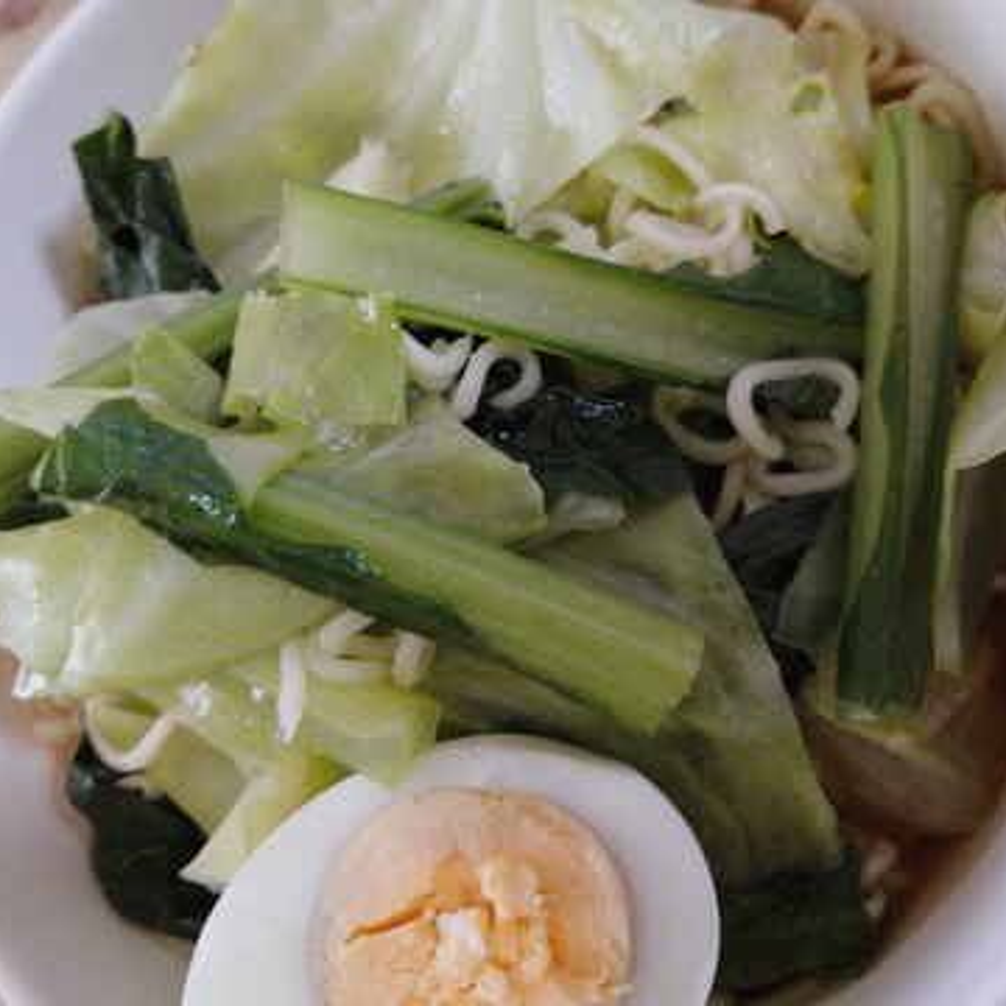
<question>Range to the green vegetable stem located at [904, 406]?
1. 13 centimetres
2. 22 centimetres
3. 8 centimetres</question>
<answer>2. 22 centimetres</answer>
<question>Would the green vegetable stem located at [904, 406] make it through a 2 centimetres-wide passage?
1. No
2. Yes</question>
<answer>2. Yes</answer>
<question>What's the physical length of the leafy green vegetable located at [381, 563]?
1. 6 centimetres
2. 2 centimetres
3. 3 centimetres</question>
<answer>1. 6 centimetres</answer>
